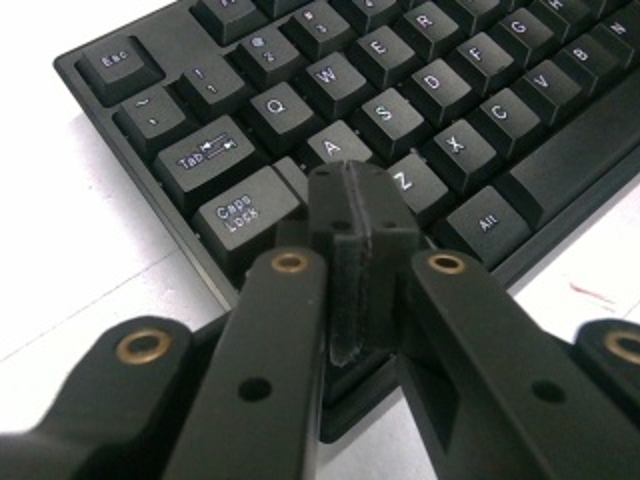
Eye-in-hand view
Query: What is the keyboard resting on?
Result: It is resting on a flat, white surface.
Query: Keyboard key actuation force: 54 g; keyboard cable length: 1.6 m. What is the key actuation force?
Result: 54 g
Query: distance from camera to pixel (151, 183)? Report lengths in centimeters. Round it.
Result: 11 cm
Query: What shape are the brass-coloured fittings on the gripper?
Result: Round rings
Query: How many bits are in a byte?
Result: Eight bits
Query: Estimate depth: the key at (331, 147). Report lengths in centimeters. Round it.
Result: 11 cm
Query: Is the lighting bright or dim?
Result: The lighting is bright, with the white surface looking washed out in places.
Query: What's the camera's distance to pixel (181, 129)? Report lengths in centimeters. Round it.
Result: 11 cm
